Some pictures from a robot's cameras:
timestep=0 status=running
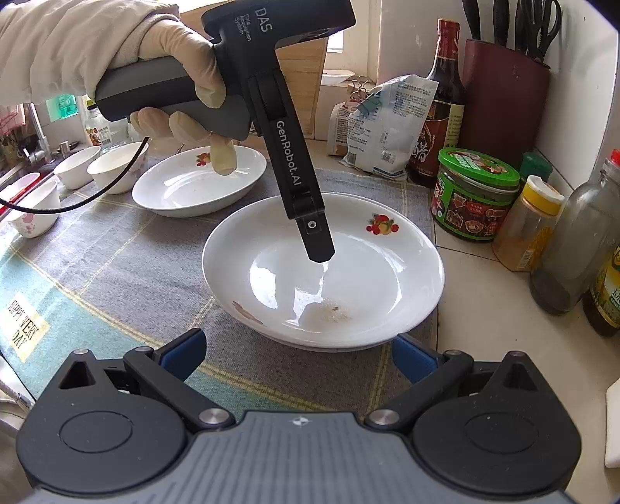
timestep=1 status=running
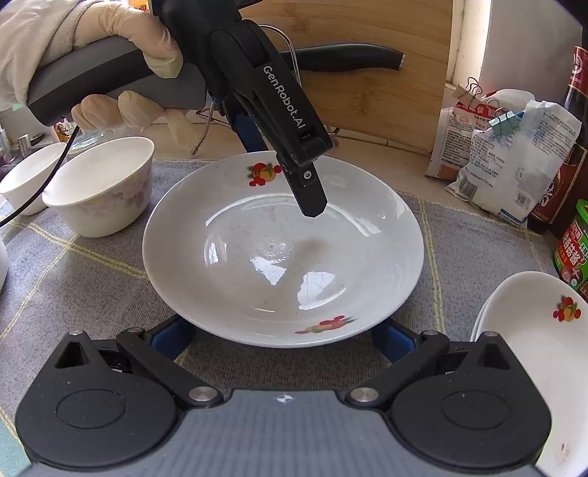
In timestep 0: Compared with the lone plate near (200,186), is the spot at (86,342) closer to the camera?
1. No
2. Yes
2

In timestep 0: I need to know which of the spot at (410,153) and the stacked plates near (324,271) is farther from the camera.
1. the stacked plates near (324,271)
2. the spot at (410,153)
2

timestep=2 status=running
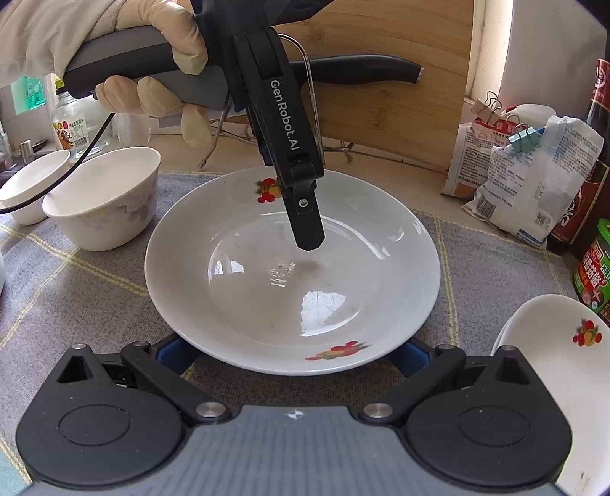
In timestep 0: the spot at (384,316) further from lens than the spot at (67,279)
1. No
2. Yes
1

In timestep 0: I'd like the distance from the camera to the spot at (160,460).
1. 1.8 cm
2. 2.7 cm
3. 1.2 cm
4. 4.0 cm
4

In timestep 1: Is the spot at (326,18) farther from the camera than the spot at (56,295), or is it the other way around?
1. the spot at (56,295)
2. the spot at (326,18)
2

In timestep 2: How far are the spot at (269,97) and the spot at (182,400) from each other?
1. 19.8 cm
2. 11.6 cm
2

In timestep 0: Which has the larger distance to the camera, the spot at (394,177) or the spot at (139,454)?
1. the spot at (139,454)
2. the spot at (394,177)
2

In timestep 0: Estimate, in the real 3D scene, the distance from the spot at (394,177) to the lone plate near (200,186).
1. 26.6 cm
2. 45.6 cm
1

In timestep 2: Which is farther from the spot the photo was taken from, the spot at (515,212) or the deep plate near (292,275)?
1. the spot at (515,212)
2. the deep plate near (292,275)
1

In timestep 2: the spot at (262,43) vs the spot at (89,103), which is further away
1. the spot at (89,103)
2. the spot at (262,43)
1

